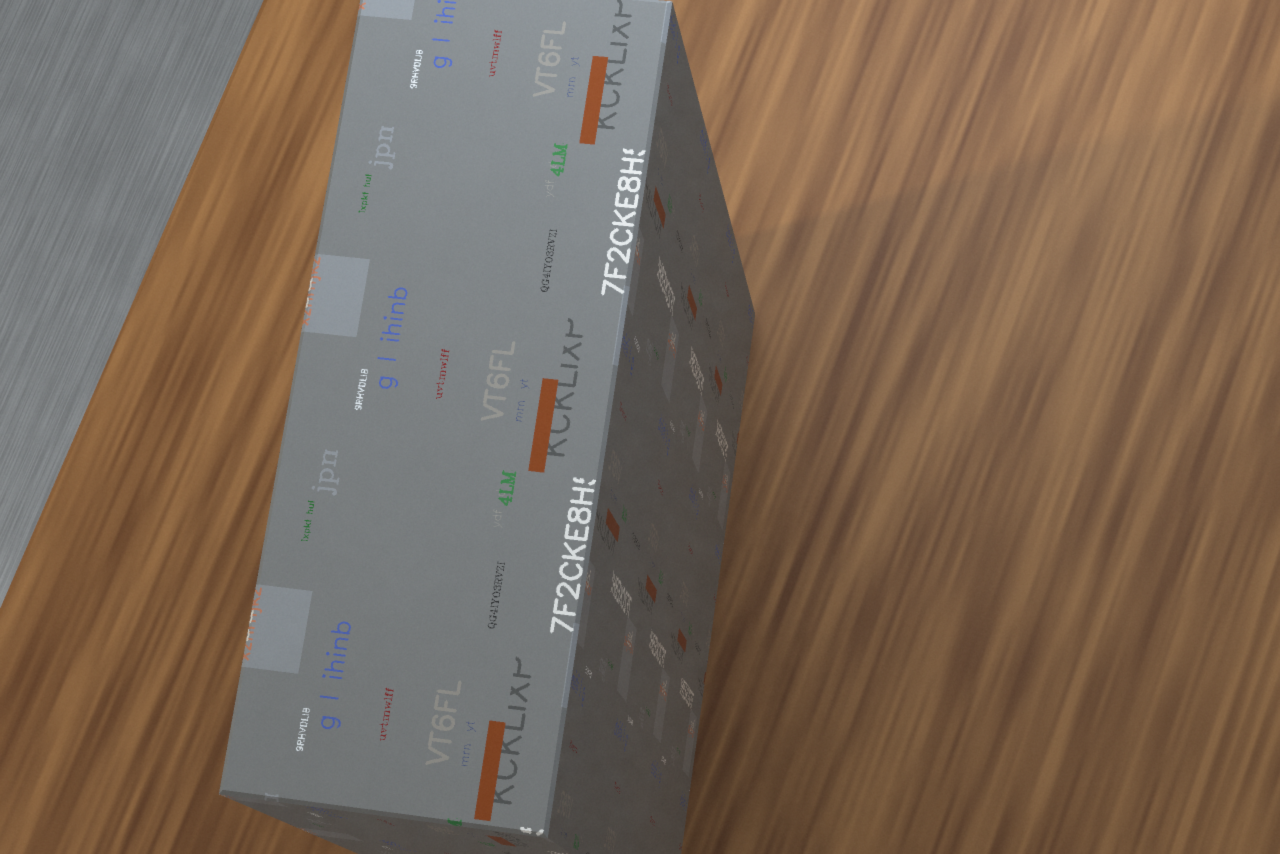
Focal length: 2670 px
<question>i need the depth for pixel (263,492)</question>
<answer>72.5 cm.</answer>
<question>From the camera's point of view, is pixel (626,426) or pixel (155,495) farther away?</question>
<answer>Pixel (155,495).</answer>
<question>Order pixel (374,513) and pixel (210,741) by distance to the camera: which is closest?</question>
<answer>Pixel (374,513).</answer>
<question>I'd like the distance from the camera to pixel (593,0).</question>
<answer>52.0 cm.</answer>
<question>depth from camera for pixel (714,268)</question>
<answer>62.5 cm.</answer>
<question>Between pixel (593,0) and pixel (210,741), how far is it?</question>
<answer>27.4 cm.</answer>
